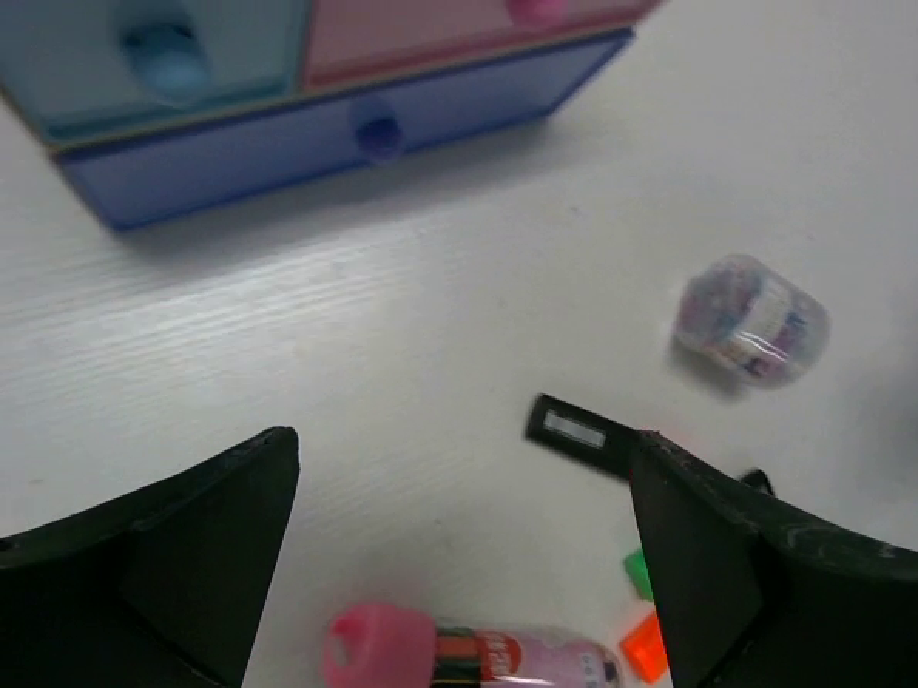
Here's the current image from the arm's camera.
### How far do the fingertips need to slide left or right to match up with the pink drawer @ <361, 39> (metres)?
left: 0.032 m

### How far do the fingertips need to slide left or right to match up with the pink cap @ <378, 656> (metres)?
left: 0.036 m

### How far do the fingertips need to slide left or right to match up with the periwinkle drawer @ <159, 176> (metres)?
left: 0.110 m

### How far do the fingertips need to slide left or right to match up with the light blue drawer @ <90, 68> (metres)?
left: 0.092 m

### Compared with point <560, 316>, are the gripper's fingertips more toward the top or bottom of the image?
bottom

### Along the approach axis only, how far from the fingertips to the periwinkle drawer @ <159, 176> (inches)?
approx. 4.2 in

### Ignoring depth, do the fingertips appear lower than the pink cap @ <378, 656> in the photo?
no

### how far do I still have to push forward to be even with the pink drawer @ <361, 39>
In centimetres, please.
approx. 11.1 cm

